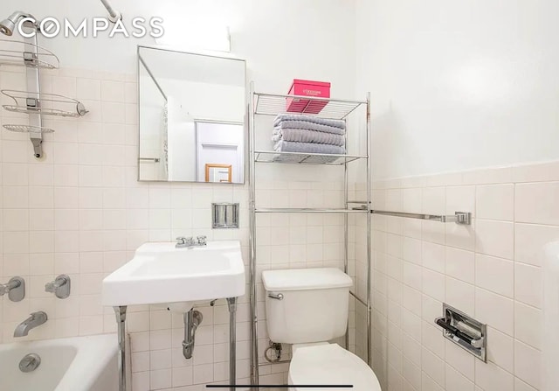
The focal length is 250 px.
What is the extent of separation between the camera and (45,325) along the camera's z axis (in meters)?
1.21

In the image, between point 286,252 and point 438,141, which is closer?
point 438,141

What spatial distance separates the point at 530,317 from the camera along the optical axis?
0.66 m

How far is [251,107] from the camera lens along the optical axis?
121cm

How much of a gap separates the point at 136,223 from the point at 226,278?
68 cm

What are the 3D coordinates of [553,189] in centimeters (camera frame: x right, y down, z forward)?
(67, -1, 61)

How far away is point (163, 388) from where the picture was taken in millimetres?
1305

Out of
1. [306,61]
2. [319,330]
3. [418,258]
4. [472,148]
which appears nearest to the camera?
[472,148]

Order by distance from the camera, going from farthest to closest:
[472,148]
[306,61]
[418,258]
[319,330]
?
[306,61] → [319,330] → [418,258] → [472,148]

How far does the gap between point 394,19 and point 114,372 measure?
2.11 m

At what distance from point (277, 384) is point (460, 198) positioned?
4.51 feet

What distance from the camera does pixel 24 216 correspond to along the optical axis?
3.90 ft

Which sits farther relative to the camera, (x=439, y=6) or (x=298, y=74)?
(x=298, y=74)

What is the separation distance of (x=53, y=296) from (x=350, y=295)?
62.8 inches

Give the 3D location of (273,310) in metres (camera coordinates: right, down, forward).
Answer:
(-0.03, 0.56, 1.23)

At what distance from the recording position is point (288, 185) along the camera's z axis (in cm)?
146

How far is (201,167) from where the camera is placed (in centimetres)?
135

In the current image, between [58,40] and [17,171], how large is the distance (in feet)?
2.18

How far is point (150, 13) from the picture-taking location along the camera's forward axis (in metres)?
1.31

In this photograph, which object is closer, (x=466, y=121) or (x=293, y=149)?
(x=466, y=121)

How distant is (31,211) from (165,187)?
0.60 m

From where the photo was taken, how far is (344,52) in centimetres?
153

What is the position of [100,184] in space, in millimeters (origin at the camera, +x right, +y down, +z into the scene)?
(-894, -57, 1253)
